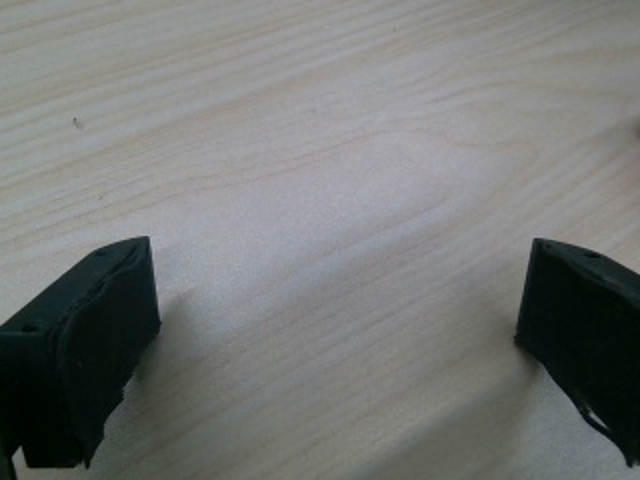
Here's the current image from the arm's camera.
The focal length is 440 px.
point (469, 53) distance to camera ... 14.5 centimeters
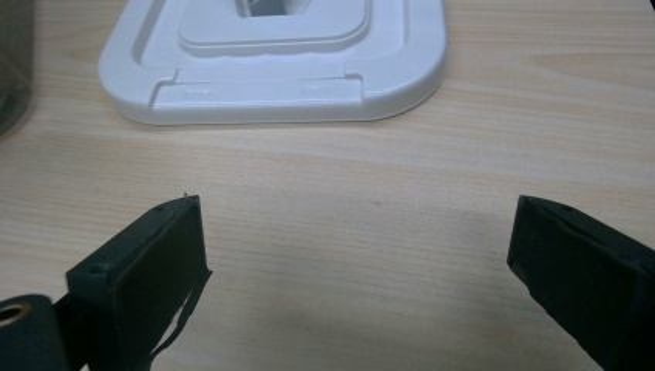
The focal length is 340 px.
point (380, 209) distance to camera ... 12.6 centimeters
